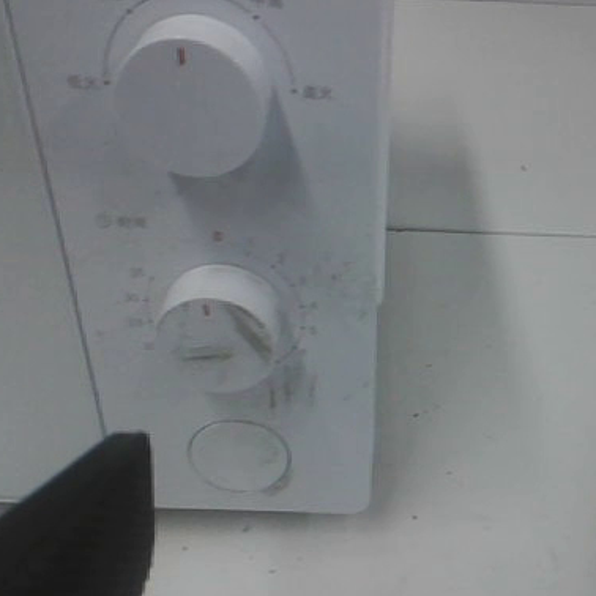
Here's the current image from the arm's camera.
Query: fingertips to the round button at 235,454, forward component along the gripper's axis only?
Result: 140 millimeters
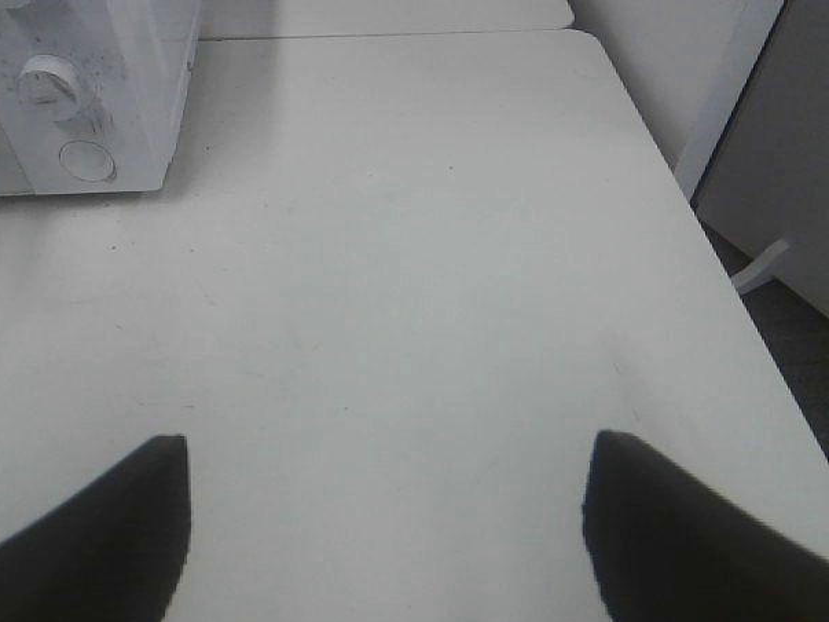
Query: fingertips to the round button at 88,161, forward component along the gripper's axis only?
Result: 394 millimeters
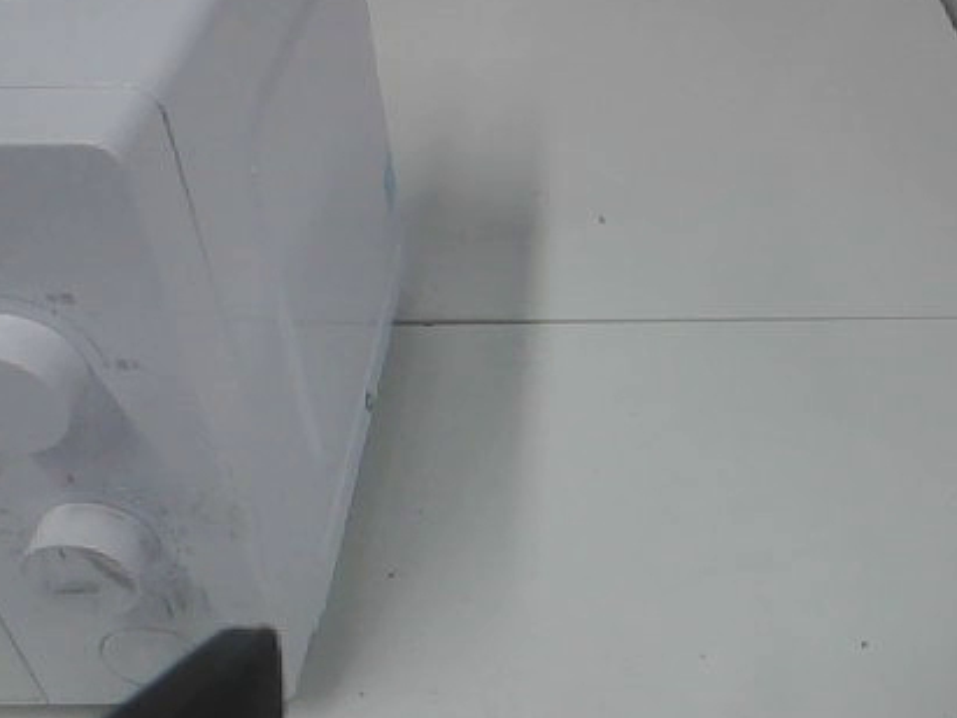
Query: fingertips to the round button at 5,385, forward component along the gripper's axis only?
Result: 194 millimeters
